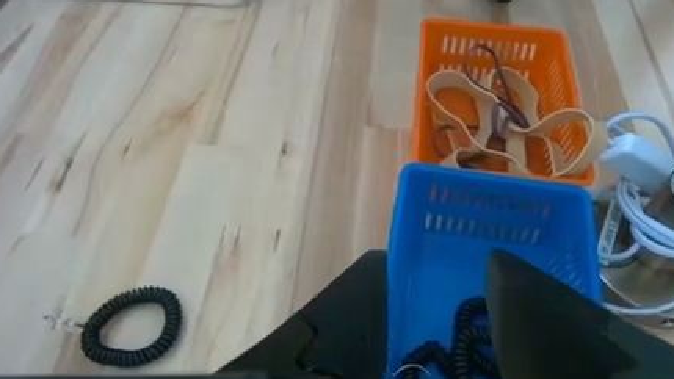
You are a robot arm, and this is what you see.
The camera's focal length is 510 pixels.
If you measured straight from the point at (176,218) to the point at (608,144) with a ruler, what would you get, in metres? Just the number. 0.287
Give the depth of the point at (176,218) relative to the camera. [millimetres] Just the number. 362
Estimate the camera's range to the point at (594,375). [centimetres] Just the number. 5.8
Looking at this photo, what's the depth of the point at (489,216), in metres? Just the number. 0.319
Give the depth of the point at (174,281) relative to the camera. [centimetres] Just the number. 33.5
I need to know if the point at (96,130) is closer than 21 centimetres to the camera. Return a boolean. false
